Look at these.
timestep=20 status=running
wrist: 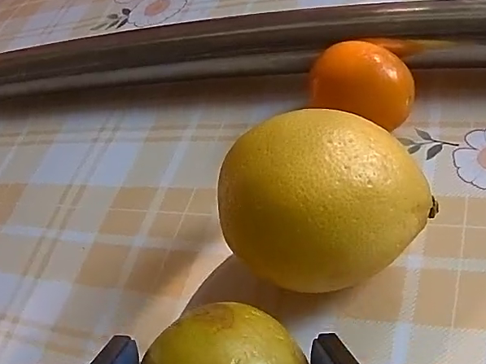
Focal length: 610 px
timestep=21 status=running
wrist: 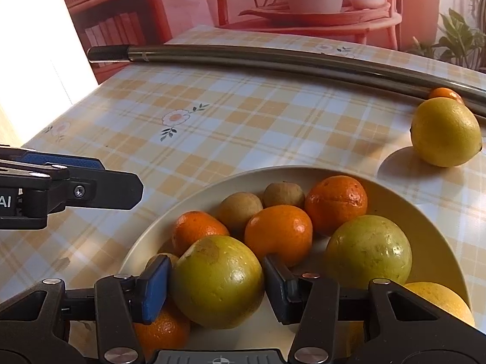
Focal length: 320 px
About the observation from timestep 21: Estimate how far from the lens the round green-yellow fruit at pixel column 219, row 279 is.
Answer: 4.7 inches
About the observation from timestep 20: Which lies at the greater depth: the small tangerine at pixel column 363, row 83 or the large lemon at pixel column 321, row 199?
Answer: The small tangerine
